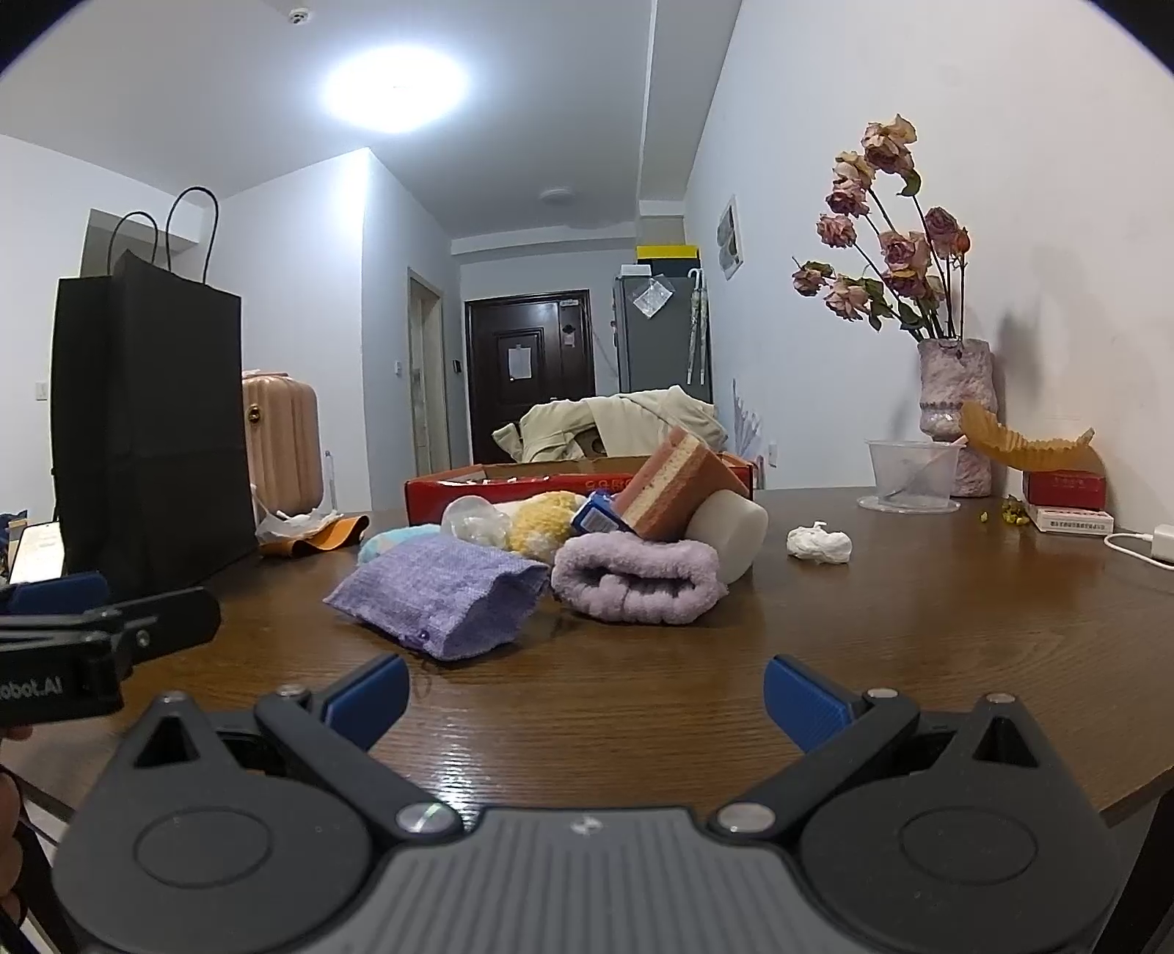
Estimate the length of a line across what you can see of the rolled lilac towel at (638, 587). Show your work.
True size ≈ 5.0 cm
Edges: (636, 624), (641, 539)
Size in the image = √((641 − 636)² + (624 − 539)²) = 85 px
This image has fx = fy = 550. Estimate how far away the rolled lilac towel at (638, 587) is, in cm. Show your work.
Depth = focal length × true size ÷ size in the image = 550 × 5.0 ÷ 85 = 32.4 cm
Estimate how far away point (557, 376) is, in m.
4.920
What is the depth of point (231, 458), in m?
0.539
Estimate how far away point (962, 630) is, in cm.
24.7
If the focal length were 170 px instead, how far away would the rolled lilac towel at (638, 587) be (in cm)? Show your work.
Depth = focal length × true size ÷ size in the image = 170 × 5.0 ÷ 85 = 10.0 cm
